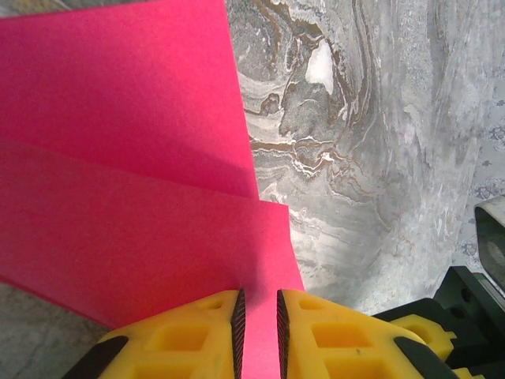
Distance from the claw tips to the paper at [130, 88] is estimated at 2.7 in.
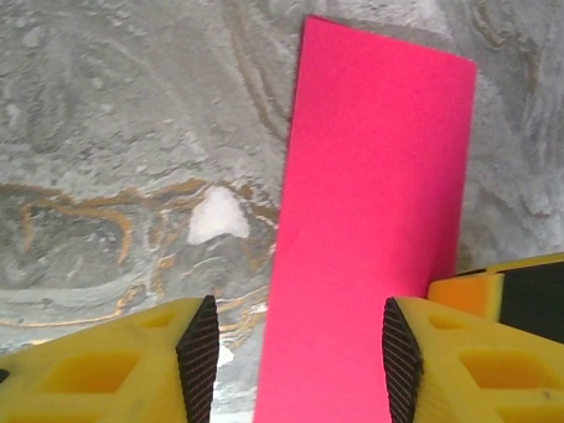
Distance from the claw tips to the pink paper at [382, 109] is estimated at 4.5 in.
